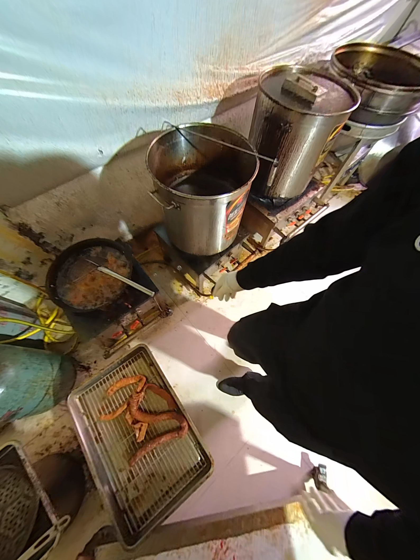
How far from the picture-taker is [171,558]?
0.81 m

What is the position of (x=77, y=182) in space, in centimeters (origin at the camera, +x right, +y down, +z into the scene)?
(-70.6, -52.0, 105.0)

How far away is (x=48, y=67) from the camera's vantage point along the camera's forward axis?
2.346 feet

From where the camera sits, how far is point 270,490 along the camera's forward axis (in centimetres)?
102.7

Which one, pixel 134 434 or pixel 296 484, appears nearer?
pixel 134 434

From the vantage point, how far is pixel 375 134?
133.8cm

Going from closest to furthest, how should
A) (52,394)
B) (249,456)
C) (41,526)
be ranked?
(41,526) → (52,394) → (249,456)

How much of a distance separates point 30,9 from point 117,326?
119.8cm

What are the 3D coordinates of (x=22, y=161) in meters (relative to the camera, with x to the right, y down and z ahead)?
(-0.798, -0.505, 0.840)

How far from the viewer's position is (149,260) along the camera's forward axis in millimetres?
1574

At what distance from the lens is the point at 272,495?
1018 millimetres

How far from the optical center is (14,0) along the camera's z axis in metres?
0.59

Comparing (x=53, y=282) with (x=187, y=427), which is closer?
(x=187, y=427)

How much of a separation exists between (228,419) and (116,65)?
6.040ft

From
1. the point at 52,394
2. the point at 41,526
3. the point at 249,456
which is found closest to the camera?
the point at 41,526

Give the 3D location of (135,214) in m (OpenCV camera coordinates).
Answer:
(-0.567, -0.504, 1.507)

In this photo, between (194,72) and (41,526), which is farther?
(194,72)

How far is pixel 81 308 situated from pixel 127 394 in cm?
44.8

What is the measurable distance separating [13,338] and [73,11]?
4.606 feet

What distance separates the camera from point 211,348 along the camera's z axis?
1332 mm

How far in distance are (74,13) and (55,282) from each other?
1.01 meters

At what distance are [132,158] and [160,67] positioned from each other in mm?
432

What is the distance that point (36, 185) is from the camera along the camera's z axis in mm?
945
